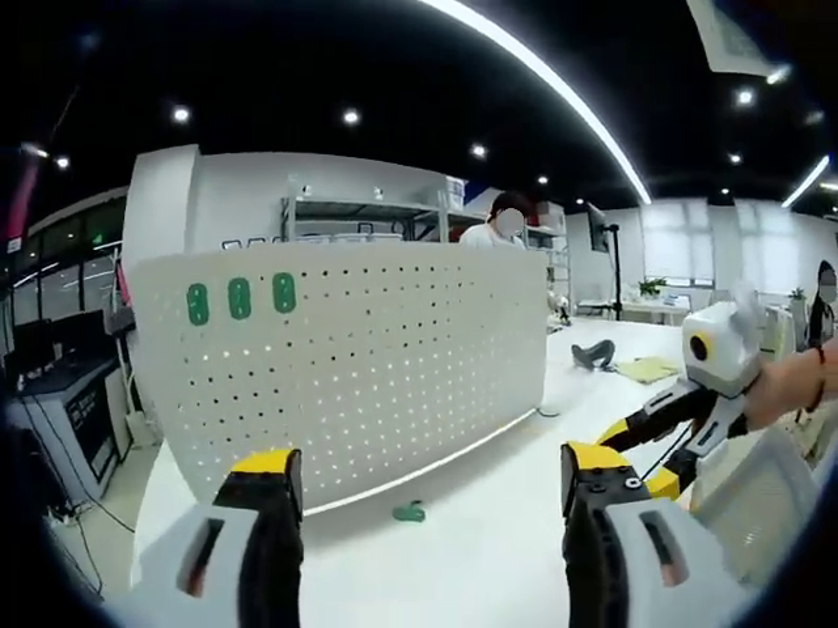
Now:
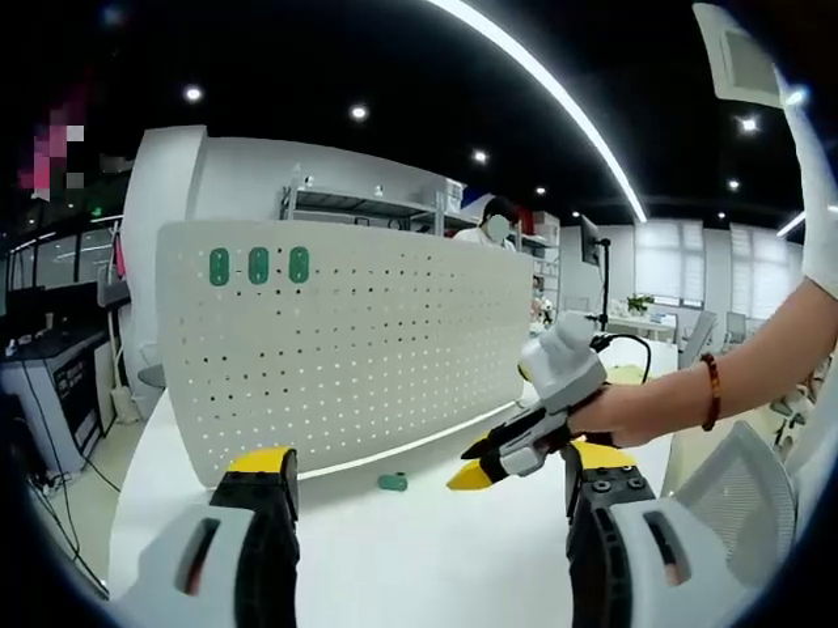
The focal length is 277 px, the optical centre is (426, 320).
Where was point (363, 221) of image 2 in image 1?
[366, 227]
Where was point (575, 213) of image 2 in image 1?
[579, 200]
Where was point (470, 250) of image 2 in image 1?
[475, 255]
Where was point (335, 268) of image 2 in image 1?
[326, 292]
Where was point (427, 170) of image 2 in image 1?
[426, 169]
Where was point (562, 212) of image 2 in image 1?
[566, 200]
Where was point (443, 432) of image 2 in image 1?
[461, 451]
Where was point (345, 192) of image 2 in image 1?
[344, 199]
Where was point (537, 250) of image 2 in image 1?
[544, 240]
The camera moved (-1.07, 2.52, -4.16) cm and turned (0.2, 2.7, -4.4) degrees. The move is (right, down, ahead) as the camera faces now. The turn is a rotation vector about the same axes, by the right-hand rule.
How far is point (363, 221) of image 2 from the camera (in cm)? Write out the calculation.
Same point in image 1: (366, 227)
Lens distortion: small
Corrected for the turn = (366, 227) rotated by (-0.2, -2.7, 4.4) degrees = (360, 222)
Disparity in x = 360 − 363 = -3 px, too small to triangulate
Depth ≈ 287.2 cm
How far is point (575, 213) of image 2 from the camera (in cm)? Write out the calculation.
Same point in image 1: (579, 200)
Lens distortion: too large to triangulate
Depth ≈ 484.2 cm
